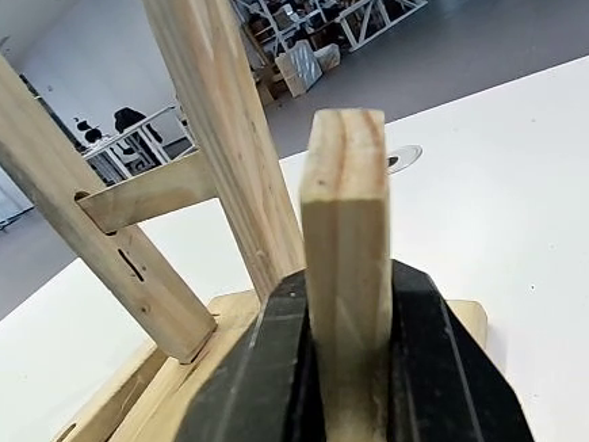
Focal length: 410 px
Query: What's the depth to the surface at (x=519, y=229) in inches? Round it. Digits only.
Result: 10
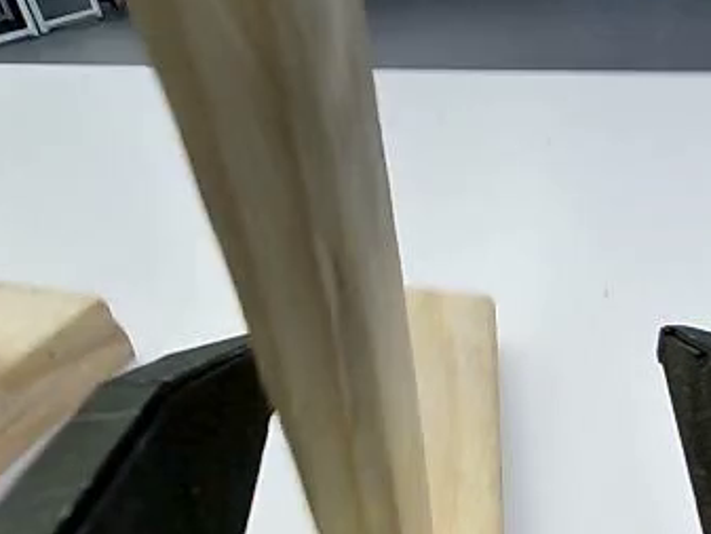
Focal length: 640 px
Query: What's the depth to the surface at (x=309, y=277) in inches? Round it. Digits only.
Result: 2
